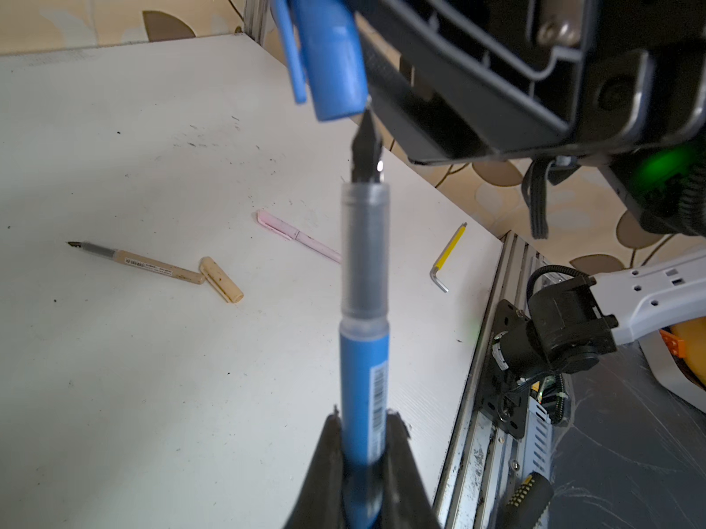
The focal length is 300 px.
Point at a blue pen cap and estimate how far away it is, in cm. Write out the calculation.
Position in the image: (330, 61)
Opposite edges: (287, 64), (360, 45)
Size in the image = √((360 - 287)² + (64 - 45)²) = 75 px
Physical size ≈ 1.6 cm
Distance = focal length · physical size / size in the image = 300 · 1.6 / 75 = 6.4 cm
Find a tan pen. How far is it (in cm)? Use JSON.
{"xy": [118, 256], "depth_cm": 29.3}
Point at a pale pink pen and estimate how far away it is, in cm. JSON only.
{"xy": [268, 221], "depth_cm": 39.4}
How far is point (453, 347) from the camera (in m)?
0.41
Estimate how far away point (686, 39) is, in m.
0.07
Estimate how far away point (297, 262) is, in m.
0.38
